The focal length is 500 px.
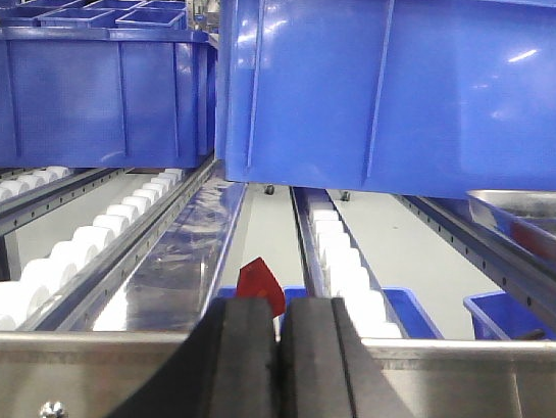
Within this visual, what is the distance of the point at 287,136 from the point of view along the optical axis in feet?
1.382

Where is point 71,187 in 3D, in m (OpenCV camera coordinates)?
(-0.262, -0.027, 0.641)

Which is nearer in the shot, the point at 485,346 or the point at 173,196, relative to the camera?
the point at 485,346

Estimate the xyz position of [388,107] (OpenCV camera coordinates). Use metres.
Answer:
(0.091, -0.084, 0.415)

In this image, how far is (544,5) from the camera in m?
0.381

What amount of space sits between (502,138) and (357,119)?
12.2 centimetres

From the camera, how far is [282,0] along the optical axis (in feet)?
1.240

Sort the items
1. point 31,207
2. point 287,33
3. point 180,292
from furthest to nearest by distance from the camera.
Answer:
point 31,207, point 287,33, point 180,292

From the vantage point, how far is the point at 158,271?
26.2cm

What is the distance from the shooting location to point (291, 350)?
0.087 metres

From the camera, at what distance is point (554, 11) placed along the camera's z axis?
384 millimetres

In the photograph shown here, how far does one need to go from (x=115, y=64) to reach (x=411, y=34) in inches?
14.69

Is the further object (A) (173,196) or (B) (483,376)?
(A) (173,196)

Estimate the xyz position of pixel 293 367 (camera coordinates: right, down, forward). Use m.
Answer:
(0.002, 0.025, 0.082)

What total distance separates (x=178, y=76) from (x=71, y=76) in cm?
12.7

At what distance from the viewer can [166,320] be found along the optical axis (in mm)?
213

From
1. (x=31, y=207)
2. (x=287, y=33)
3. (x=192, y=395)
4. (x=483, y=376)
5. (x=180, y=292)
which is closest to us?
(x=192, y=395)

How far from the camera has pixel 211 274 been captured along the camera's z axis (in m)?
0.266

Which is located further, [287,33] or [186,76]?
[186,76]

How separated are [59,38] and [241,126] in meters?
0.319

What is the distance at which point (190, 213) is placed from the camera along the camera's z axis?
413 mm

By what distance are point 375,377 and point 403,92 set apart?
36.2 cm

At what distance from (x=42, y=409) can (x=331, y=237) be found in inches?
9.84
